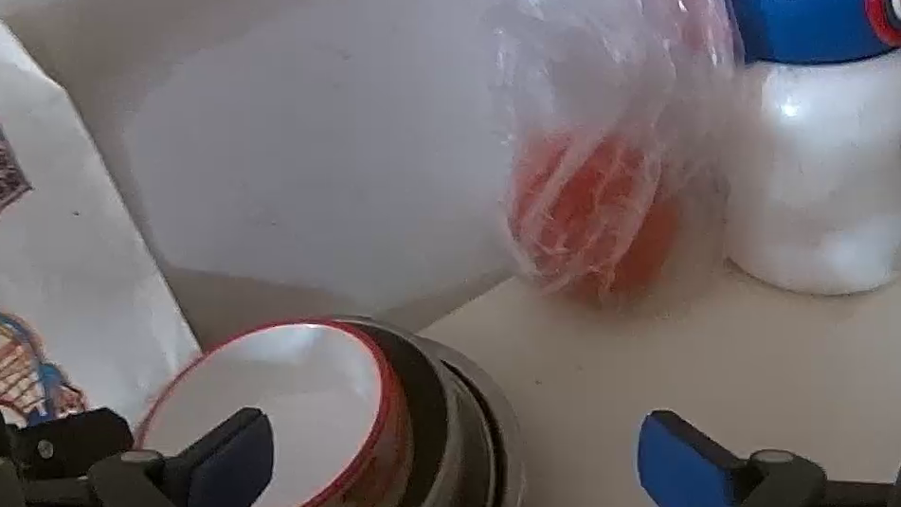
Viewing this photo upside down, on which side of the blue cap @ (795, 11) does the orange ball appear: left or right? Right.
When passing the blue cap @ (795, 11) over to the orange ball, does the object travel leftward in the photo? Yes.
